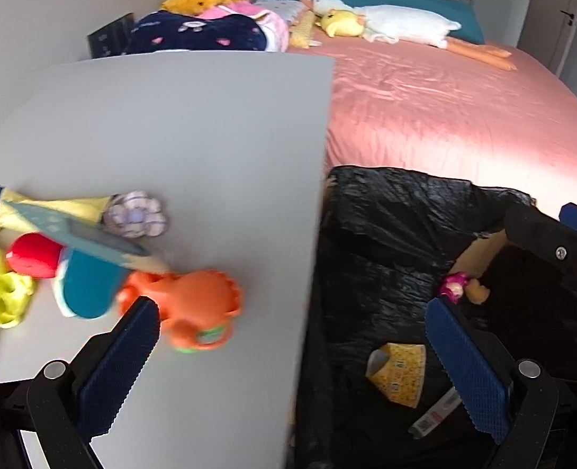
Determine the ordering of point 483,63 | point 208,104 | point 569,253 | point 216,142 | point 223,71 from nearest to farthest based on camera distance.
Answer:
1. point 569,253
2. point 216,142
3. point 208,104
4. point 223,71
5. point 483,63

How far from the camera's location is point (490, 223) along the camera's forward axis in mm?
416

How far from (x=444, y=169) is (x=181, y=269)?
87.1 centimetres

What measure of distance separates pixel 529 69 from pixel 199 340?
2.090m

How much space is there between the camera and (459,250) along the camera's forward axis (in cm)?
47.6

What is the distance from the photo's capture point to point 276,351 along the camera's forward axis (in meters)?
0.175

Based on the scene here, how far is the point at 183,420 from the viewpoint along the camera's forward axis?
0.481ft

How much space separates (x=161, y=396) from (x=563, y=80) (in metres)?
3.121

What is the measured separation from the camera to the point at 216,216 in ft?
0.773

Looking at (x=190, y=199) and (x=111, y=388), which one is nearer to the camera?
(x=111, y=388)

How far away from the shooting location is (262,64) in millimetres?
410

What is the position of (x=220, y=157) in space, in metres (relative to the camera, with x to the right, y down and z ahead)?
(-0.060, -0.067, 0.278)

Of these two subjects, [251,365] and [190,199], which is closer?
[251,365]

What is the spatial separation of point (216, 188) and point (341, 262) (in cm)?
25.0

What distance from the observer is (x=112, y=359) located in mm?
76

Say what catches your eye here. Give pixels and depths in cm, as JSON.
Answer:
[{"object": "white strip", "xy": [436, 411], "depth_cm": 37.3}, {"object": "yellow wrapper", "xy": [399, 367], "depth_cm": 42.6}, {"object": "pink bed", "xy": [468, 111], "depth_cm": 92.9}, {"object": "black bag", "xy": [377, 249], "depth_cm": 47.1}]

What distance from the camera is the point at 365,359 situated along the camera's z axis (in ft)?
1.468

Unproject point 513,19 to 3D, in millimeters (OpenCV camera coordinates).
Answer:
(2713, -2554, 2596)
